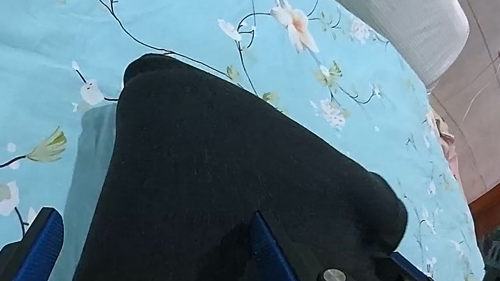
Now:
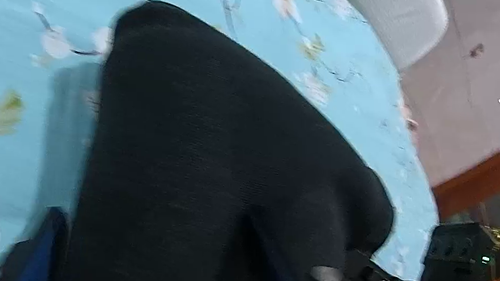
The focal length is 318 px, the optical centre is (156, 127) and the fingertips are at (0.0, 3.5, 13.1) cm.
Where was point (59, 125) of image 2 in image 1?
[94, 153]
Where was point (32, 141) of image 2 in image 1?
[73, 165]
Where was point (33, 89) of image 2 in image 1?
[73, 127]
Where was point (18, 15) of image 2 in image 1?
[61, 72]
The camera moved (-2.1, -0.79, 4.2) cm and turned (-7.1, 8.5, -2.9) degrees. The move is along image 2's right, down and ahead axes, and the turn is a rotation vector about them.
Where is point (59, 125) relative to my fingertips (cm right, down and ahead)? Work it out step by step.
In image 1: (94, 153)
Lens distortion: too large to triangulate
Depth by eye ~ 13.4 cm
Right of the camera = (x - centre x) * depth / focal length = (59 - 156) * 13.4 / 318 = -4.1 cm
Down from the camera = (y - centre y) * depth / focal length = (125 - 127) * 13.4 / 318 = -0.1 cm
Offset = (right, down, depth) - fingertips = (-4.1, -0.1, 13.4) - (0.0, 3.5, 13.1) = (-4.1, -3.6, 0.3) cm
Between the fingers? no
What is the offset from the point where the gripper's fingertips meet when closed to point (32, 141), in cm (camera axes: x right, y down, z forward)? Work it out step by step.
In image 1: (73, 165)
Lens distortion: small
Without the rotation = (73, 165) rotated by (7.1, -8.5, 2.9) degrees = (20, 121)
Shift in y = 121 - 141 = -20 px
Pixels from centre = 121 - 127 = -6 px
Depth = (focal length * move down - pixels from centre * move ahead) / shift = (318 * (-0.79) - (-6) * 4.2) / (-20) = (-251.22 - (-25.2)) / (-20) = -226.02 / (-20) = 11.3 cm
Right of the camera ~ -4.7 cm
Down from the camera ~ 0.5 cm
Offset = (right, down, depth) - fingertips = (-4.7, 0.5, 11.3) - (0.0, 3.5, 13.1) = (-4.7, -3.0, -1.8) cm
Between the fingers? no
